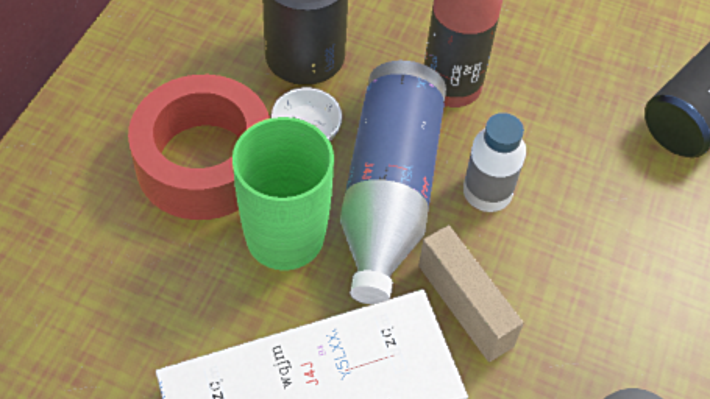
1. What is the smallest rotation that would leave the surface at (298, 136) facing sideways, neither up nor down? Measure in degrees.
0°
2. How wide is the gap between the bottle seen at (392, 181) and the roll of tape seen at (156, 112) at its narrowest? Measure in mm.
68 mm
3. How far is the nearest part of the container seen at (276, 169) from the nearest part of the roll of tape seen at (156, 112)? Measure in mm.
8 mm
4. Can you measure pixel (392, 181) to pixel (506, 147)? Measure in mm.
93 mm
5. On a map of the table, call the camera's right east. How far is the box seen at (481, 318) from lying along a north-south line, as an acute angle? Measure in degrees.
36°
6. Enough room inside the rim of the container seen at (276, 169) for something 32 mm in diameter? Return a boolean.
true
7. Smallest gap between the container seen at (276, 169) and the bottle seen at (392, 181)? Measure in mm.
9 mm
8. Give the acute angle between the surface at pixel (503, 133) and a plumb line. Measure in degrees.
89°
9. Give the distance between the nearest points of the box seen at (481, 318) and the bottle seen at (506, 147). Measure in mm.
52 mm
